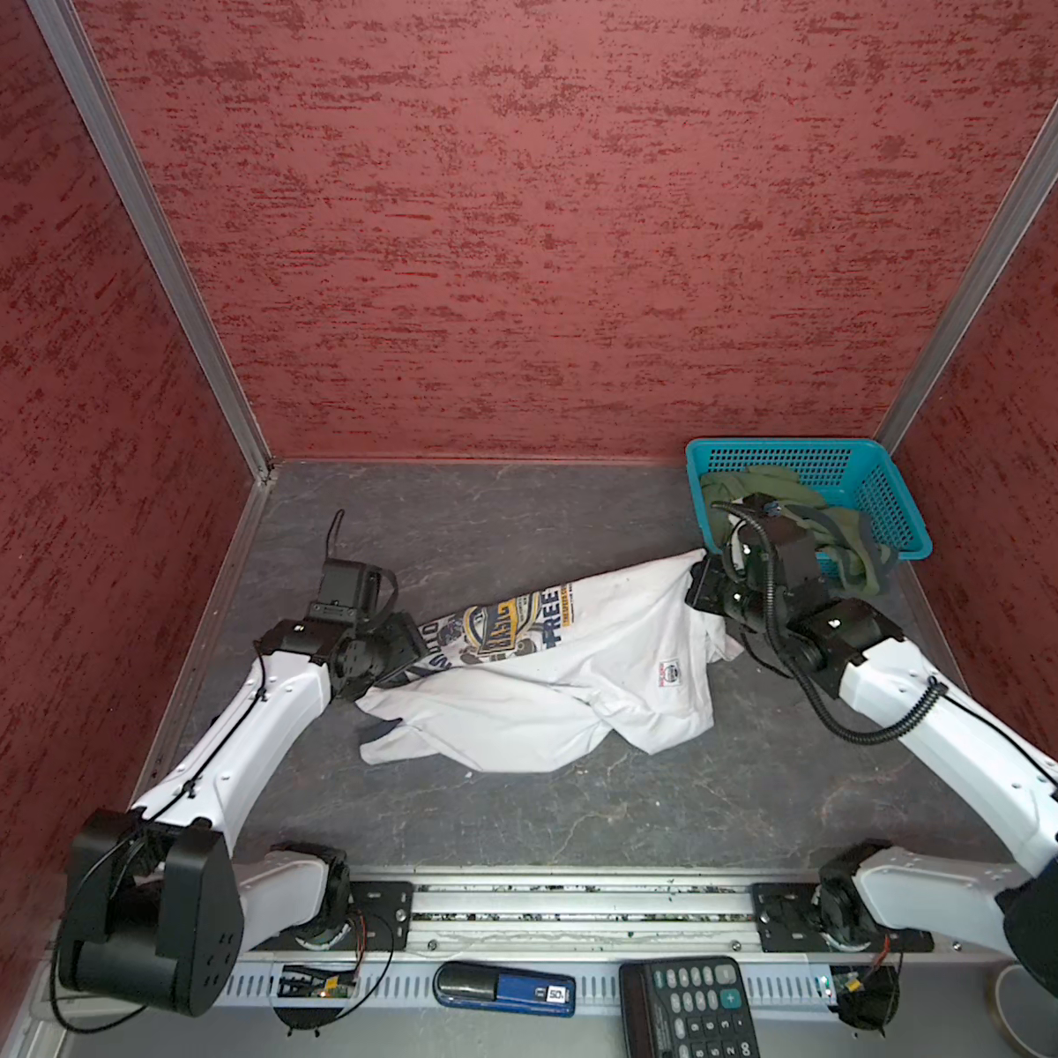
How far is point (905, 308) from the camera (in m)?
1.022
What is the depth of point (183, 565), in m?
1.015
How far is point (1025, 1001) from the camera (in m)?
0.712
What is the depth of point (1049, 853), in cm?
43.1
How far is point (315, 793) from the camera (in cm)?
85.0
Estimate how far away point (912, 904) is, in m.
0.590
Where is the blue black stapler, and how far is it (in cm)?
(537, 991), 67.5 cm
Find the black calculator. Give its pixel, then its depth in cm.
(669, 994), 68.8 cm
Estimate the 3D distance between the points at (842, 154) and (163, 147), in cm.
89.0
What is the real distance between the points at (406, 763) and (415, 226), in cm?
74.8
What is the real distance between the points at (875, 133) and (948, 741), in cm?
76.0
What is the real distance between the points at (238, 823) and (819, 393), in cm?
109.7
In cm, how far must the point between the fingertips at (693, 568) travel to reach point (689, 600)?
10.9
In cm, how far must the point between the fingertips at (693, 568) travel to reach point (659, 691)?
17.0
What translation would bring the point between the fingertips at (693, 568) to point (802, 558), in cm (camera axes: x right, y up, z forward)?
4.8, 2.5, -22.7
